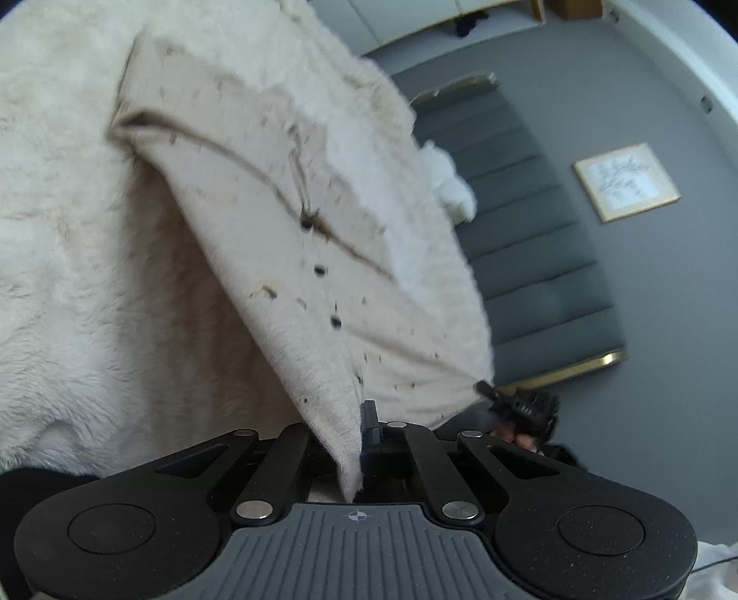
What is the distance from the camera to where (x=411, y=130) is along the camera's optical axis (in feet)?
4.39

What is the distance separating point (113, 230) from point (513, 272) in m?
1.44

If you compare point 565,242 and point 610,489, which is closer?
point 610,489

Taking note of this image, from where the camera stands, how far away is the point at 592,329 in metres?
1.19

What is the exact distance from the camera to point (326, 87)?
810mm

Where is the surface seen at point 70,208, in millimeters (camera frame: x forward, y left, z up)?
(168, 197, 82)

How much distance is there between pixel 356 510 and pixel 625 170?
76.63 inches

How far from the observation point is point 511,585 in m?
0.04

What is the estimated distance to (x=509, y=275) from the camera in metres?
1.36

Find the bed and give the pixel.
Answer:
(69, 231)

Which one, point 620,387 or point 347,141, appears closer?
point 347,141

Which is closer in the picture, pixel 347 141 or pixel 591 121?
pixel 347 141

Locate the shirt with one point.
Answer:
(295, 222)

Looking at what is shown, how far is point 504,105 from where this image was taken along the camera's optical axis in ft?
4.85

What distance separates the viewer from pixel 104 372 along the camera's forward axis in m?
0.17

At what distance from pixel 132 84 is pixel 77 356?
246 millimetres

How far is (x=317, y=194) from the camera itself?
0.51 meters

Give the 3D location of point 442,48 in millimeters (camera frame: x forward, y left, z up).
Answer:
(1790, -592, 1941)

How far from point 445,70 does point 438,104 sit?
45.2cm
